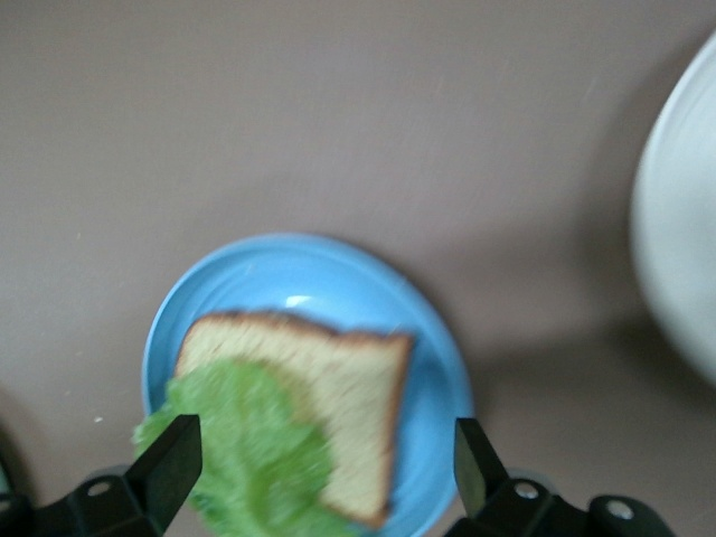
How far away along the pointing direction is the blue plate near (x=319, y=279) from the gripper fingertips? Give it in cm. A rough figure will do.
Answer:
9 centimeters
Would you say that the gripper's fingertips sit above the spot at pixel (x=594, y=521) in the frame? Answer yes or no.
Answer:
Yes
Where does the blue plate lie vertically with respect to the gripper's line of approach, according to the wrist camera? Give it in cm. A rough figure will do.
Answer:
Up 5 centimeters
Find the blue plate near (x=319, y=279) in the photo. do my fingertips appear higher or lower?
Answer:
Lower
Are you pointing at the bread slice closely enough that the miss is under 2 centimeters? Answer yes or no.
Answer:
Yes
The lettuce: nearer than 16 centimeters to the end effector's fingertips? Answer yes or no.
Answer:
Yes
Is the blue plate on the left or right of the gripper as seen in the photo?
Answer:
Left
